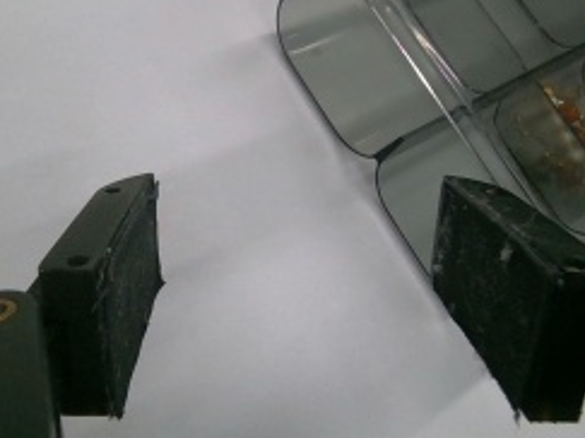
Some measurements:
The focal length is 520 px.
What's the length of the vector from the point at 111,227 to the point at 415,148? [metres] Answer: 0.113
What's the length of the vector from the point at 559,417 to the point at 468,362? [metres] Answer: 0.091
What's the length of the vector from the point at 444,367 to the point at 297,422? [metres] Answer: 0.050
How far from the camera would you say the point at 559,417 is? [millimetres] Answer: 78
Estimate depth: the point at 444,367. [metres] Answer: 0.162
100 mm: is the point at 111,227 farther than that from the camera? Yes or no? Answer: no
